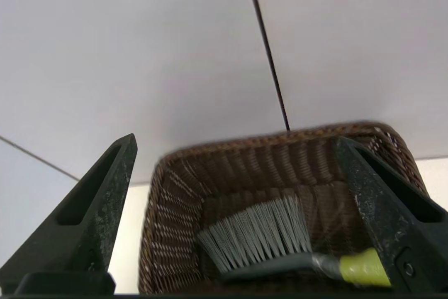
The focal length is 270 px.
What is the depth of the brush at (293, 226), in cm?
27.4
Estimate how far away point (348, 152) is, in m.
0.112
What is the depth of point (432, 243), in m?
0.068
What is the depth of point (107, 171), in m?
0.095
